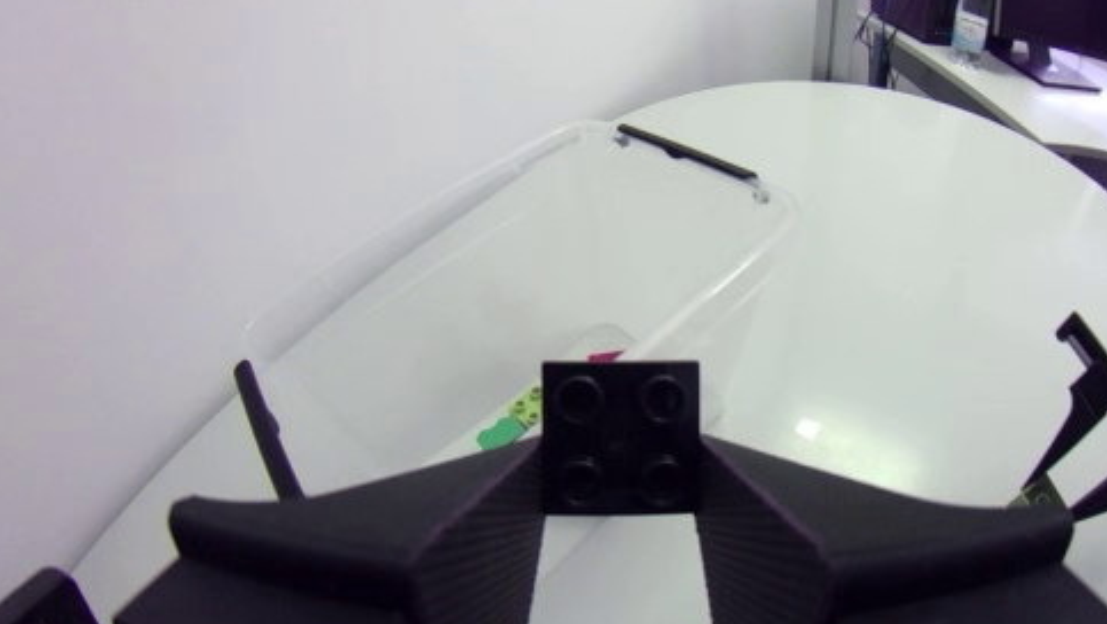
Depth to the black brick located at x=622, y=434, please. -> 9.7 cm
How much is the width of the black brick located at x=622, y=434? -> 3.0 cm
